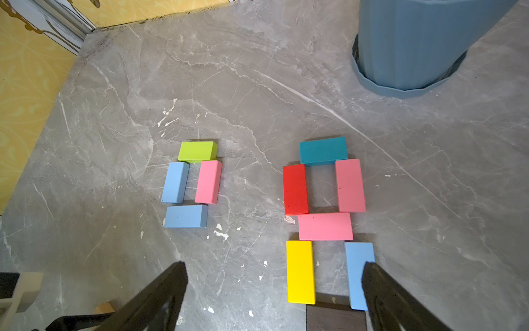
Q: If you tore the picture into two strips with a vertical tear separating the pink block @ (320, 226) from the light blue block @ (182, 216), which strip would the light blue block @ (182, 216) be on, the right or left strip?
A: left
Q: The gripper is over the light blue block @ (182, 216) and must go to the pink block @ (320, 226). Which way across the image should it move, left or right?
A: right
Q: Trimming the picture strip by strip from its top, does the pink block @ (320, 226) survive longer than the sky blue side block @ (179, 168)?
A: yes
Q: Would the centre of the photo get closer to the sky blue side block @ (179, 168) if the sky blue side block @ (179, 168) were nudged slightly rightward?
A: yes
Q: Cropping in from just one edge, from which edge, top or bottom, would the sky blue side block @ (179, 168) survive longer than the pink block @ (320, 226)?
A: bottom
